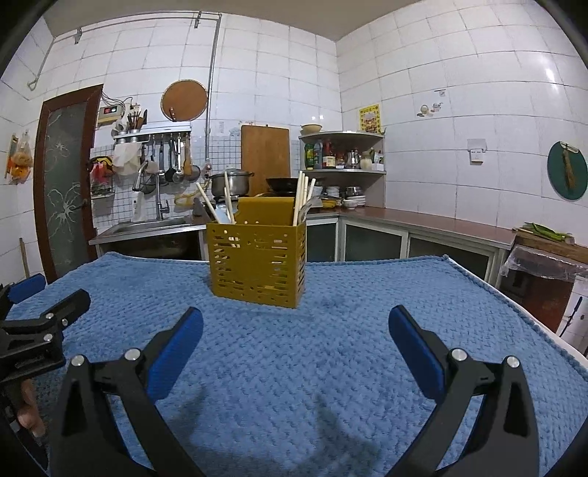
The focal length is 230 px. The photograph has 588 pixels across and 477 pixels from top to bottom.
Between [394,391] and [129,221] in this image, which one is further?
[129,221]

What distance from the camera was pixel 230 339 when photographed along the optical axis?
0.849ft

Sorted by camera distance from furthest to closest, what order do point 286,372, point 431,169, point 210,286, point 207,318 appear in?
point 431,169, point 210,286, point 207,318, point 286,372

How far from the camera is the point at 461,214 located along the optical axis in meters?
1.240

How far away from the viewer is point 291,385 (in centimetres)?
19.1

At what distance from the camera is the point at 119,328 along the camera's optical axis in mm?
241

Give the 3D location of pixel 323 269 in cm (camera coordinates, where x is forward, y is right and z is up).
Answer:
(49.8, 6.4, -6.4)

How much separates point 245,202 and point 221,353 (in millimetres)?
263

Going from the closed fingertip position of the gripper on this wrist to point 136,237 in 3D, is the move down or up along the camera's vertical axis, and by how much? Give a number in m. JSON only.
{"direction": "up", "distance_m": 0.054}

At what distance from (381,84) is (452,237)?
61.46 inches

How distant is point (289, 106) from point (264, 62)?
511 mm

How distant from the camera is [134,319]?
27.1 cm

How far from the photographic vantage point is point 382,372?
199 mm

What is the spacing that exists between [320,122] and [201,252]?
1653mm

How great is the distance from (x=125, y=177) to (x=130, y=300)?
4.601 feet

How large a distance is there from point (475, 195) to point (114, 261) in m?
1.856

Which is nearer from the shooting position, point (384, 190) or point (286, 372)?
point (286, 372)

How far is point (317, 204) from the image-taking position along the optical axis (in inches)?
58.91

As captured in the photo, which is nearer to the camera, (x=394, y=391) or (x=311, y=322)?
(x=394, y=391)

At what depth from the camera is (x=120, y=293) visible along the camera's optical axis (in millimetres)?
341

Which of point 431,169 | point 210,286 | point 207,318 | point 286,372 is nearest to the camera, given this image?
point 286,372

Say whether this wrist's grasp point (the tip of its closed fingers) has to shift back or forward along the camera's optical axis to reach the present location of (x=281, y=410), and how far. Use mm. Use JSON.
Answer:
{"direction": "forward", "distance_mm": 31}

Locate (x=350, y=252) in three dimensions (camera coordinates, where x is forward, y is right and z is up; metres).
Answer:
(1.501, 0.374, -0.080)

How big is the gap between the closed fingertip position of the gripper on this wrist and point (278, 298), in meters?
0.223

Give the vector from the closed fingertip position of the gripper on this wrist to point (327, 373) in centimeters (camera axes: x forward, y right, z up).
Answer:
(7.7, 3.3, -10.2)

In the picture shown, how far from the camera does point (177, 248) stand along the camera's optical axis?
3.642 feet

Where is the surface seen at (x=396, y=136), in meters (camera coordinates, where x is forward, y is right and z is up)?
(1.589, 0.838, 0.862)
